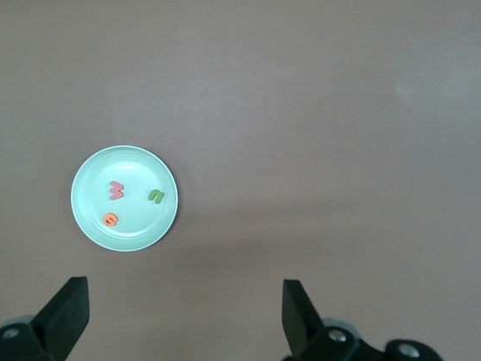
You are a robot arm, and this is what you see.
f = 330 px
will need to grip the blue plate, how wide is it
(in centimetres) Answer: 19.8 centimeters.
I want to know how far the blue plate is from the camera. (in centimetres) Answer: 63.3 centimeters.
